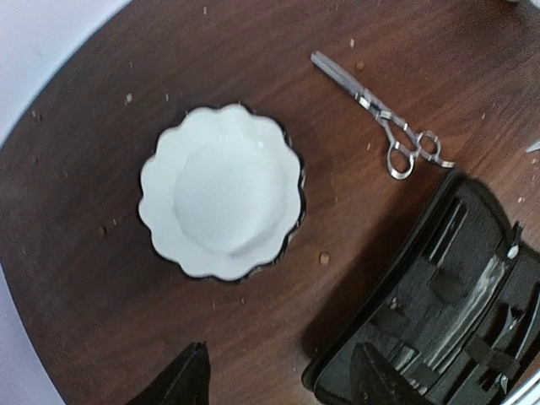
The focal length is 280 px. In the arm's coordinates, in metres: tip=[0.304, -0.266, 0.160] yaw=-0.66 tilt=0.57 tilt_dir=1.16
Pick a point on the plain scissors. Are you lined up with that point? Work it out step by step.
Plain scissors: at (364, 97)
Spot straight below the gripper: (306, 293)
Gap right in the picture ≈ 0.058 m
Gap up in the picture ≈ 0.174 m
Picture right, in the arm's axes = (cos(yaw), sin(yaw)) = (cos(-0.66), sin(-0.66)) = (0.790, -0.613)
Picture up, in the arm's axes = (-sin(yaw), cos(yaw)) = (0.613, 0.790)
Move = gap right × picture right + gap up × picture up = 0.058 × (0.790, -0.613) + 0.174 × (0.613, 0.790) = (0.152, 0.102) m
Goal = tip + move = (0.304, -0.266) + (0.152, 0.102) = (0.456, -0.164) m
Distance to move = √(0.152² + 0.102²) = 0.183 m
Lined up (within 0.02 m)? 0.183 ≥ 0.02, so no
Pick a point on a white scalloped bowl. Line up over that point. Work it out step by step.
White scalloped bowl: at (222, 211)
Spot straight below the gripper: (306, 293)
Gap right in the picture ≈ -0.072 m
Gap up in the picture ≈ 0.070 m
Picture right, in the arm's axes = (cos(yaw), sin(yaw)) = (cos(-0.66), sin(-0.66)) = (0.790, -0.613)
Picture up, in the arm's axes = (-sin(yaw), cos(yaw)) = (0.613, 0.790)
Move = gap right × picture right + gap up × picture up = -0.072 × (0.790, -0.613) + 0.070 × (0.613, 0.790) = (-0.014, 0.099) m
Goal = tip + move = (0.304, -0.266) + (-0.014, 0.099) = (0.290, -0.167) m
Distance to move = √((-0.014)² + 0.099²) = 0.100 m
Already lined up (within 0.02 m)? 0.100 ≥ 0.02, so no
